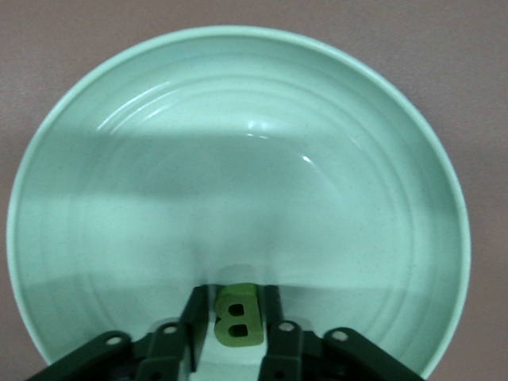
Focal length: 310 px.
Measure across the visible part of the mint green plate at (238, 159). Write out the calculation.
Actual span ≈ 18.6 cm
Opposite edges: (13, 190), (465, 207)
Span in pixels = √((465 − 13)² + (207 − 190)²) = 452 px
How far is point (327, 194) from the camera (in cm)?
14.3
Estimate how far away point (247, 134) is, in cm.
14.0
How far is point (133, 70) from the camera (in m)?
0.123
